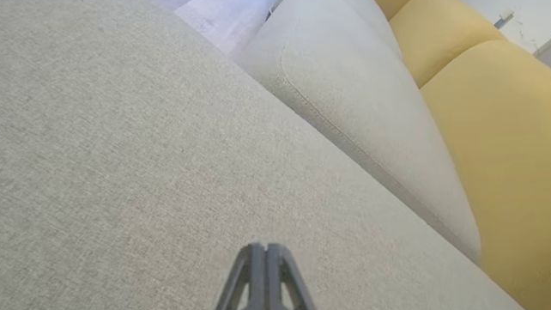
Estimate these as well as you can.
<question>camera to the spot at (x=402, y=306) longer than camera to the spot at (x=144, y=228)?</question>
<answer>yes</answer>
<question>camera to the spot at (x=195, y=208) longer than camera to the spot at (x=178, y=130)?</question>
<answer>no</answer>
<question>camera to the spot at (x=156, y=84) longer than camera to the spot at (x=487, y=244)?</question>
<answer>no</answer>
